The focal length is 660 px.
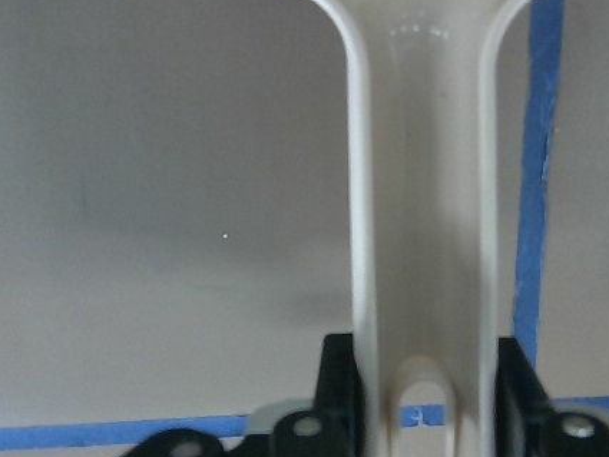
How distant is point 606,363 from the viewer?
22.7cm

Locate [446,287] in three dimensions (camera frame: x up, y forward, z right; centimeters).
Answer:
(-1.3, 14.7, 3.2)

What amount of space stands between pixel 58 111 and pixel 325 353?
0.121 m

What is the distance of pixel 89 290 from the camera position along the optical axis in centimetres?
22.4

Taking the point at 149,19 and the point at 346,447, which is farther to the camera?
the point at 149,19

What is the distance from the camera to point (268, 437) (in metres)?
0.112

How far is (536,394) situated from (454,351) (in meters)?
0.025

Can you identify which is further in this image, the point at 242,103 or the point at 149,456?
the point at 242,103

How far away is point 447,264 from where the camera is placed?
14.6 centimetres

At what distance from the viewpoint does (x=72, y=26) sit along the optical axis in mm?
204

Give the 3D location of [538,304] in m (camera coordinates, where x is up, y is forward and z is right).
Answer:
(-0.026, 0.222, 0.080)

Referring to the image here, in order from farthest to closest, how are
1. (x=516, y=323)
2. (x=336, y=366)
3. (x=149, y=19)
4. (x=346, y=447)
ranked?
(x=516, y=323), (x=149, y=19), (x=336, y=366), (x=346, y=447)

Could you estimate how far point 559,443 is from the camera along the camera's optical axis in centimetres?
10.0

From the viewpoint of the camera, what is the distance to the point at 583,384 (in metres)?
0.229

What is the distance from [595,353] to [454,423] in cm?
10.6

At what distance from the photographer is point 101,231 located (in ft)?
0.720

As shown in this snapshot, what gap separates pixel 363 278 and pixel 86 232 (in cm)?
11.3

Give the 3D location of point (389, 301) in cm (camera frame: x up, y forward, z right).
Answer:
(-1.6, 14.7, 1.9)

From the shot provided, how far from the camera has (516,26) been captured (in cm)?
20.0

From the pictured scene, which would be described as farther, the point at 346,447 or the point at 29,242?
the point at 29,242

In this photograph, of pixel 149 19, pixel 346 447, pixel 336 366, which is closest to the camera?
pixel 346 447

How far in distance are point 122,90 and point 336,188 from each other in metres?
0.072
